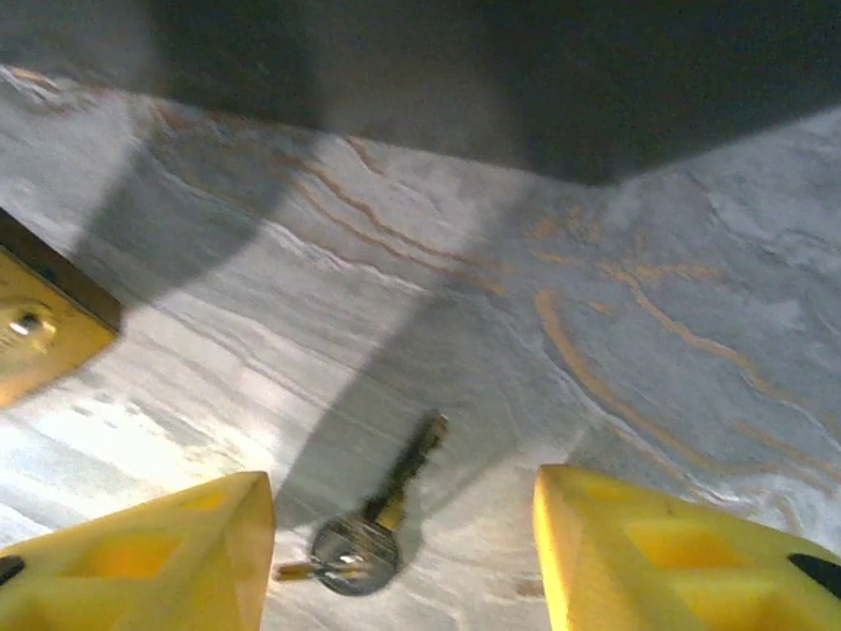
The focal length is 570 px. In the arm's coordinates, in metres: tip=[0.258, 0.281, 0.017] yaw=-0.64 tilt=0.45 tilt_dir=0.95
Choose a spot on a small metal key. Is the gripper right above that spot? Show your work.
Small metal key: at (373, 526)
Going straight down, the gripper lands at: (405, 492)
Offset right in the image ~ -0.006 m
Offset up in the image ~ -0.006 m
Image right, in the arm's axes = (cos(yaw), sin(yaw)) = (cos(-0.64), sin(-0.64)) = (0.802, -0.597)
Image up, in the arm's axes = (-sin(yaw), cos(yaw)) = (0.597, 0.802)
Move = offset right * image right + offset up * image up = -0.006 * (0.802, -0.597) + (-0.006) * (0.597, 0.802) = (-0.008, -0.001) m
Goal = tip + move = (0.258, 0.281) + (-0.008, -0.001) = (0.250, 0.280) m
Length of the move = sqrt((-0.008)**2 + (-0.001)**2) = 0.008 m
Lined up (within 0.02 m)? 0.008 < 0.02, so yes
